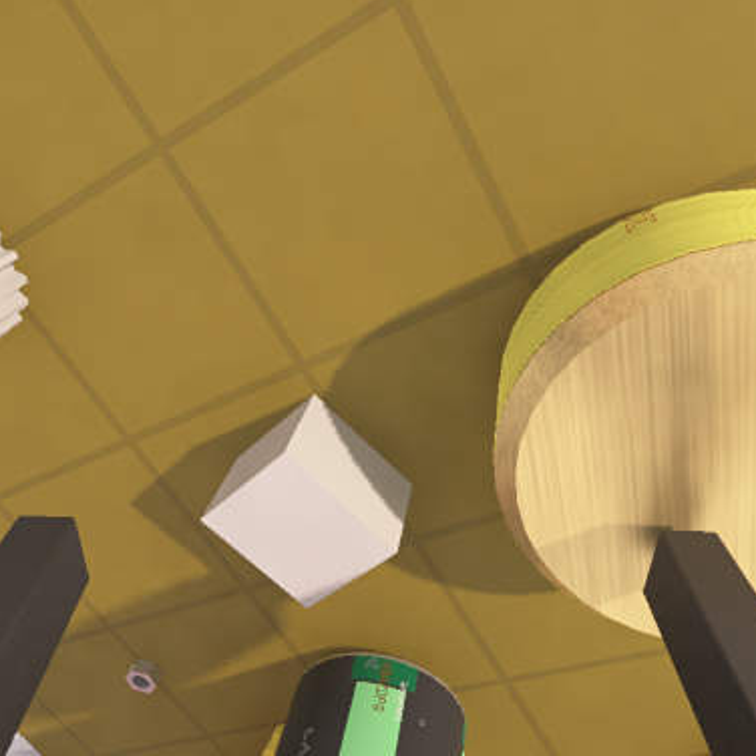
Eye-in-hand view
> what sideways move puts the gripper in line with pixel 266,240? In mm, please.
left by 22
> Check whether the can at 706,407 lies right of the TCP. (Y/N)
Y.
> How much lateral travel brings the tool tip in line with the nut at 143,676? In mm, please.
left by 74
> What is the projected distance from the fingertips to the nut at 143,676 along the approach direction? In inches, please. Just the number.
2.3
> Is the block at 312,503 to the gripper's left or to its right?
left
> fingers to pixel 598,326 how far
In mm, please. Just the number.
55
